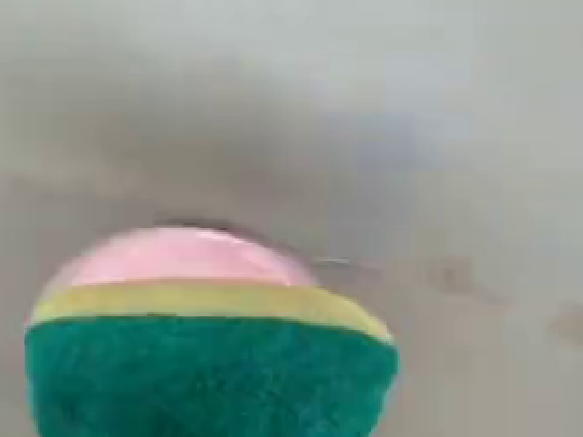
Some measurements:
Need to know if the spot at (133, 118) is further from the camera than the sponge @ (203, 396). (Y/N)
Y

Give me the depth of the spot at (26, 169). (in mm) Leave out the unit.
342

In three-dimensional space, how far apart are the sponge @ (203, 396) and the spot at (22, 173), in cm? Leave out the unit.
26.3

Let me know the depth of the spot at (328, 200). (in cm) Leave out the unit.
35.5

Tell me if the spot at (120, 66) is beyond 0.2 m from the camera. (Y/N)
Y

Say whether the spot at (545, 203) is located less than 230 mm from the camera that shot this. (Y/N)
N

